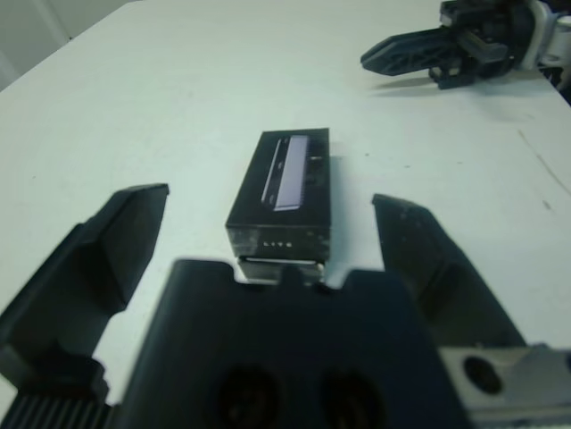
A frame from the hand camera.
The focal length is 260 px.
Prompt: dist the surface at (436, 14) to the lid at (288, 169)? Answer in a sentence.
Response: The segment joining the surface at (436, 14) and the lid at (288, 169) has a length of 0.39 meters.

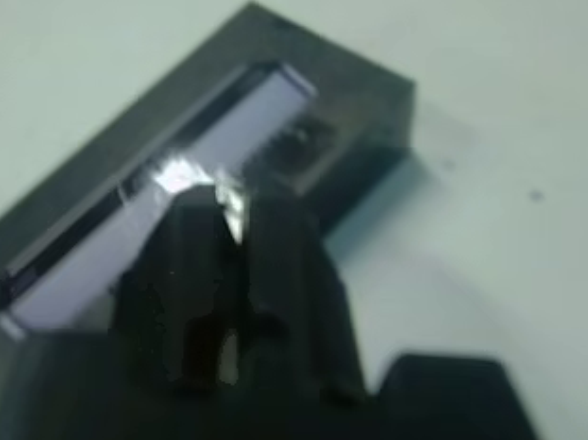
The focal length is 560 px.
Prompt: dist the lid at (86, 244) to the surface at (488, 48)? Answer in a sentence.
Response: The segment joining the lid at (86, 244) and the surface at (488, 48) has a length of 0.11 meters.

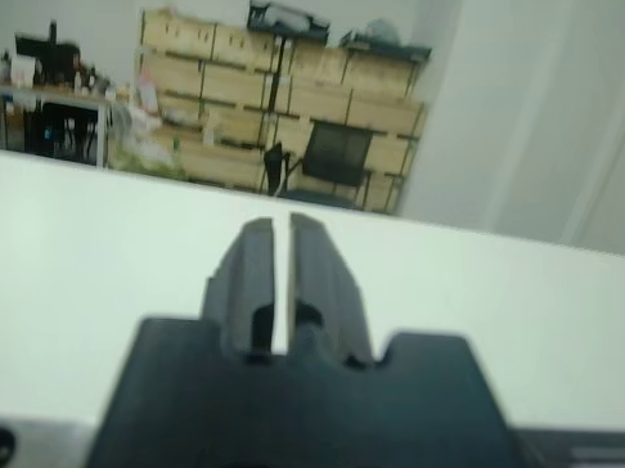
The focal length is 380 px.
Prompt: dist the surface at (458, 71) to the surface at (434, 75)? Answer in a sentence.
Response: The segment joining the surface at (458, 71) and the surface at (434, 75) has a length of 0.15 meters.

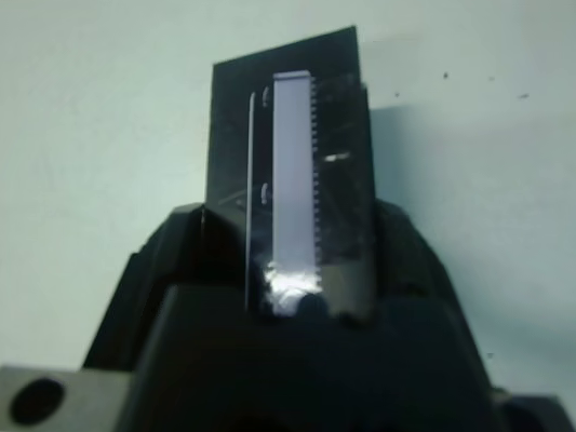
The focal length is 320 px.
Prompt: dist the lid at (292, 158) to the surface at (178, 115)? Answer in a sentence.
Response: The segment joining the lid at (292, 158) and the surface at (178, 115) has a length of 0.12 meters.

